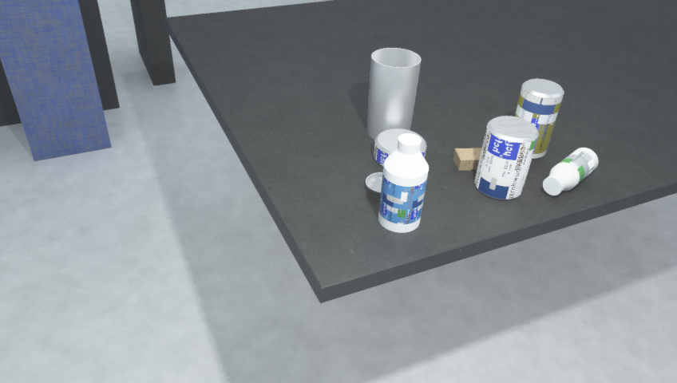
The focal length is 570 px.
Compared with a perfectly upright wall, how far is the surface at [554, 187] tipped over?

0°

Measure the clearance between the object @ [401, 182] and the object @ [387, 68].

179 millimeters

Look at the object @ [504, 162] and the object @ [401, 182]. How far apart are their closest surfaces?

119 millimeters

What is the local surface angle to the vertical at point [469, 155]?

89°

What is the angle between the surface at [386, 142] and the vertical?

90°

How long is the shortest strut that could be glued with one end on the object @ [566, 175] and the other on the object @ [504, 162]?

27 millimeters

